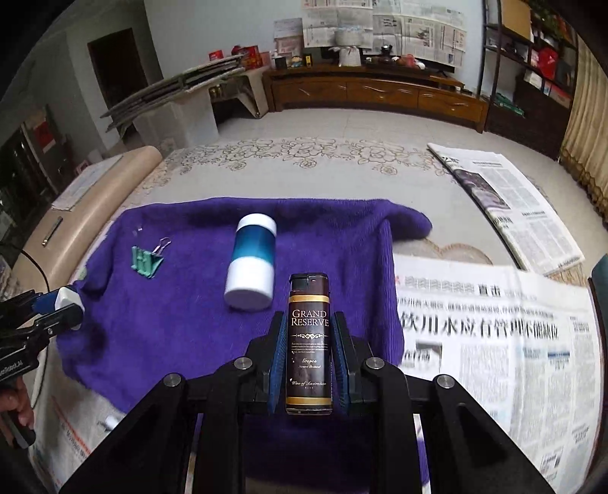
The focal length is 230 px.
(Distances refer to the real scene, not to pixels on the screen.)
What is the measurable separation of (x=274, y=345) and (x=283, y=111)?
2071 millimetres

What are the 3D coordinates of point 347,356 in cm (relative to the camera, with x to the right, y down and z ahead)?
(1.4, 3.6, 8.1)

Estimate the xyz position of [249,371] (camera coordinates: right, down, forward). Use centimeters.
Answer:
(-2.0, 3.8, 7.1)

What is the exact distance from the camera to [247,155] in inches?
13.96

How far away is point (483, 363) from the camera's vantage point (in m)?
0.131

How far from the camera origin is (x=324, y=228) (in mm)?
206

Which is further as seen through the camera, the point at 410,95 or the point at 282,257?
the point at 410,95

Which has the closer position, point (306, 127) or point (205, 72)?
point (205, 72)

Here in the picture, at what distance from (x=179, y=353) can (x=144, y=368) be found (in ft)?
0.141

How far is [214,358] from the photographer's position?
157 mm

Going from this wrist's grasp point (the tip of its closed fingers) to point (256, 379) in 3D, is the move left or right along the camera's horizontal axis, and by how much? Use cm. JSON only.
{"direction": "left", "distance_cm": 1.9}

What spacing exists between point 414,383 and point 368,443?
0.084 metres

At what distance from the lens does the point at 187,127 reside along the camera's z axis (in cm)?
112.7

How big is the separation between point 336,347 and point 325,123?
1.660 m

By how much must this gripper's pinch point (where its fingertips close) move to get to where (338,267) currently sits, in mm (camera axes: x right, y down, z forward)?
(24, -30, 63)

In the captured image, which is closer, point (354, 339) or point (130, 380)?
point (354, 339)

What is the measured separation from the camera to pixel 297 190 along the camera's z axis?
0.276 m

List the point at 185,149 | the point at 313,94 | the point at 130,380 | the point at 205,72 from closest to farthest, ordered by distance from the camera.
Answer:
the point at 130,380
the point at 185,149
the point at 205,72
the point at 313,94

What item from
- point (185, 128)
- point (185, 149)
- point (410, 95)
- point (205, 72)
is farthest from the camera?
point (410, 95)

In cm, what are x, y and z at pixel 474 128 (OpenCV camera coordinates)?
(138.3, -109.7, 135.3)

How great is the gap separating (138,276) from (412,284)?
281 mm

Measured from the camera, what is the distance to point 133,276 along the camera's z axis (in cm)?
21.5

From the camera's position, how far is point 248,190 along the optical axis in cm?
28.8

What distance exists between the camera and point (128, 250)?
23.5 centimetres

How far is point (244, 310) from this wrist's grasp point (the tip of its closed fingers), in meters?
0.070

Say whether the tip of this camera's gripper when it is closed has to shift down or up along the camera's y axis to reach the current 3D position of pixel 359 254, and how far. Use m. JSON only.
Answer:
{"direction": "up", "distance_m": 0.041}

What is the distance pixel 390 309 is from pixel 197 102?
1.566 meters
